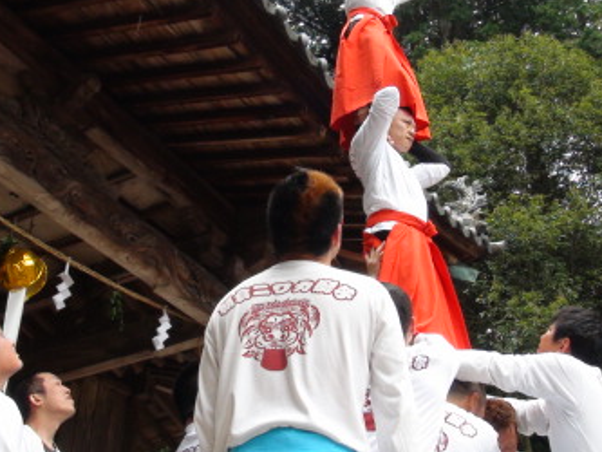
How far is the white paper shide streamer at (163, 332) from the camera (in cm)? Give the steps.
Edges: (167, 310), (155, 350)
Physical size ~ 28.4 cm
Size in the image = sqrt((167 - 155)**2 + (350 - 310)**2) = 42 px
Focal length ~ 890 px
Depth = focal length * physical size / size in the image = 890 * 28.4 / 42 = 601.8 cm
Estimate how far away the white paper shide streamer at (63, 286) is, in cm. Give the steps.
Edges: (69, 263), (57, 311)
Physical size ~ 30.7 cm
Size in the image = sqrt((69 - 57)**2 + (311 - 263)**2) = 49 px
Depth = focal length * physical size / size in the image = 890 * 30.7 / 49 = 557.6 cm
